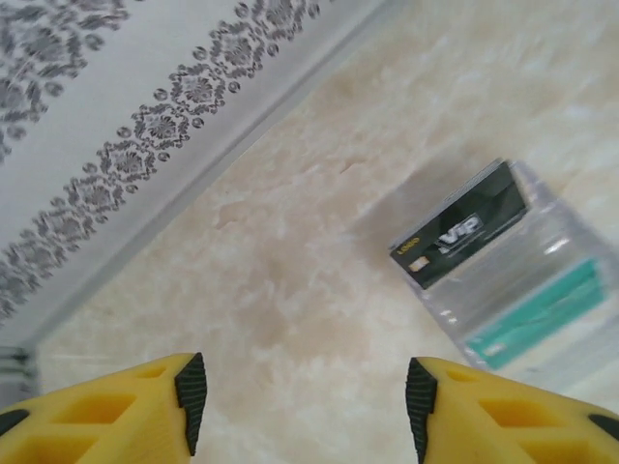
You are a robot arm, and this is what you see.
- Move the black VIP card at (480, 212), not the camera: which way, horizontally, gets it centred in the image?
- left
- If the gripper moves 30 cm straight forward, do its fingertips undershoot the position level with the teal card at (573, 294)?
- no
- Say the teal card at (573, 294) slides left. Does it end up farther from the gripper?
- no
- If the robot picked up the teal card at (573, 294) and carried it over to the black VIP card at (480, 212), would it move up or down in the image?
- up
